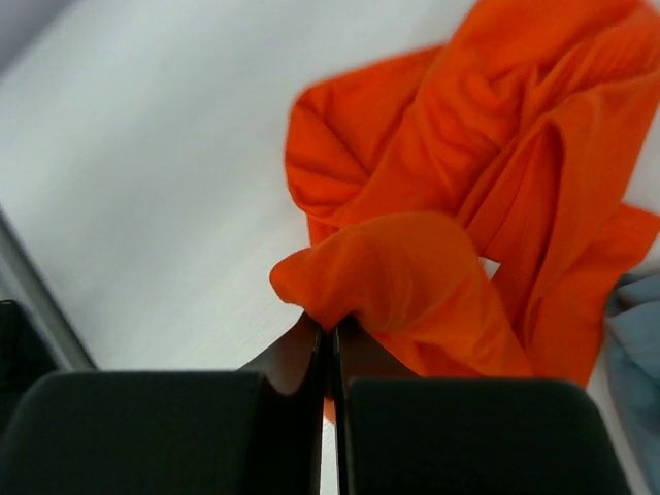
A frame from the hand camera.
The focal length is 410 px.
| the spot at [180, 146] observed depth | 34.9 centimeters |
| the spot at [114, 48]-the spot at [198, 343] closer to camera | The spot at [198, 343] |
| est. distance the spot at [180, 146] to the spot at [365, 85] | 16.7 centimeters |
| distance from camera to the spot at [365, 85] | 31.2 centimeters |
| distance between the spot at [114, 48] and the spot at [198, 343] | 29.1 centimeters |
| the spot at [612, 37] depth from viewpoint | 25.6 centimeters |
